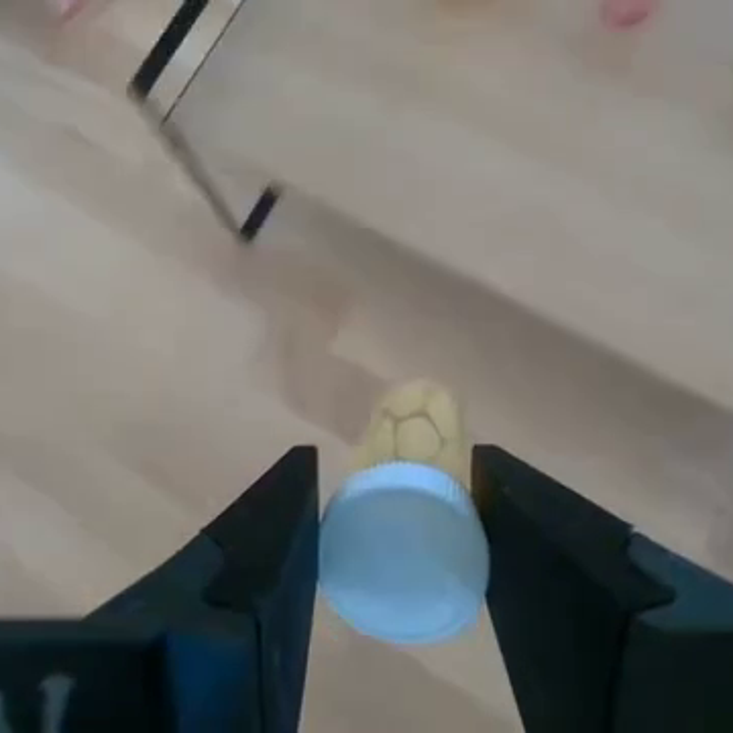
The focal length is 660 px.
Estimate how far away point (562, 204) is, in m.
0.290
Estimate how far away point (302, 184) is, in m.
0.312
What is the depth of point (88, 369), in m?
0.474
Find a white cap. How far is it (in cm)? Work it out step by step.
Location: (404, 540)
Opposite edges: (403, 463), (403, 642)
Apparent size = 642 - 463 = 179 px
Real size ≈ 2.7 cm
Depth = focal length · real size / apparent size = 660 · 2.7 / 179 = 10.0 cm
